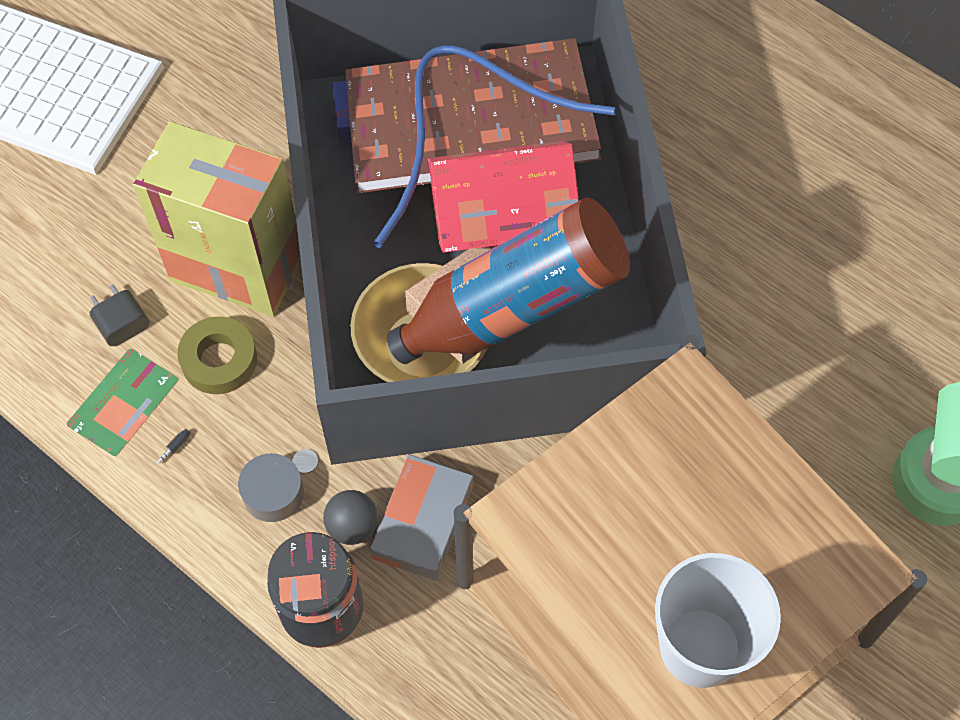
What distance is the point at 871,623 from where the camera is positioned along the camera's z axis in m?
1.12

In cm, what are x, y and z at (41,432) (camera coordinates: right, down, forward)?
(-36.6, 6.1, 124.3)

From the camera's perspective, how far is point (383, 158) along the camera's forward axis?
1261mm

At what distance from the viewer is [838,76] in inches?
55.15

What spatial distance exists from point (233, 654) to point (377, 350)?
30.05 inches

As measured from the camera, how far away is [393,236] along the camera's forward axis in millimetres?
1322

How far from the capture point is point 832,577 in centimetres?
102.2

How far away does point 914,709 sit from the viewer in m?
1.14

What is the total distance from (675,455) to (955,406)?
0.747ft

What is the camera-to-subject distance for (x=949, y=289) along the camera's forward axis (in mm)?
1301

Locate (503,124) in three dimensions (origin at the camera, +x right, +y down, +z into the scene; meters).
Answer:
(0.020, -0.202, 1.275)

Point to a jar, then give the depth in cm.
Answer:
[315,589], 108.4 cm

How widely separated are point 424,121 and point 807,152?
361 millimetres

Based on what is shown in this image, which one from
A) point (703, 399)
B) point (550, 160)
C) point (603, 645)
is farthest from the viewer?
point (550, 160)

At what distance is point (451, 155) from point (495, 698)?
44.0 cm

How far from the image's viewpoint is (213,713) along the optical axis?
1850 millimetres

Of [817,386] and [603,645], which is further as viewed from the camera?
[817,386]

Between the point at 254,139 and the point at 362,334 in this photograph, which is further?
the point at 254,139
